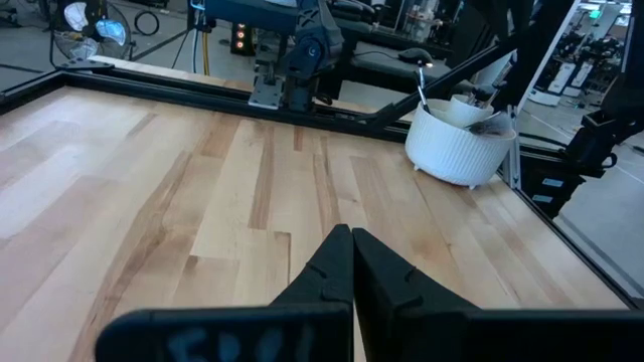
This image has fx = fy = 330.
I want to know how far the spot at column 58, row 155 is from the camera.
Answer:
13.7 inches
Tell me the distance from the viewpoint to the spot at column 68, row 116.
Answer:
16.5 inches
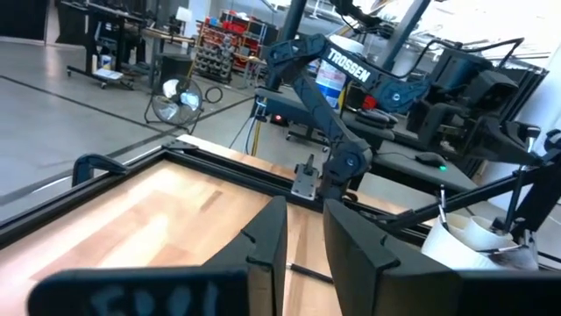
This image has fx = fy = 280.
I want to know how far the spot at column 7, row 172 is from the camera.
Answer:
64.3 inches
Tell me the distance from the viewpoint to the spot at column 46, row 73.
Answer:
135.0 inches
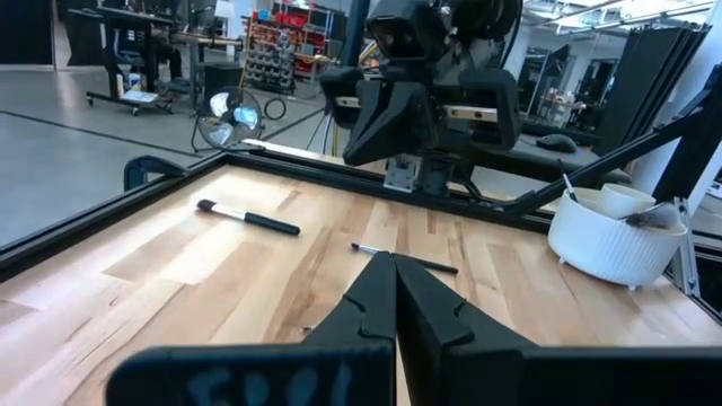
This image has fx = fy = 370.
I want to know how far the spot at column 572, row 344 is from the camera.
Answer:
14.2 inches
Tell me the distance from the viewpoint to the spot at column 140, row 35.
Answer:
141.6 inches
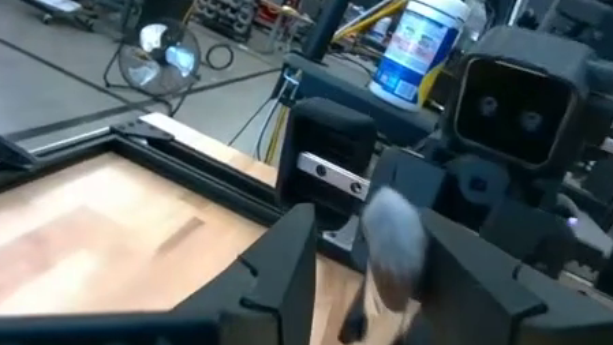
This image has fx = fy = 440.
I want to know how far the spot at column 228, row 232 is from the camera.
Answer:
19.3 inches
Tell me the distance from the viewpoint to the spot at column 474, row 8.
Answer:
30.0 inches
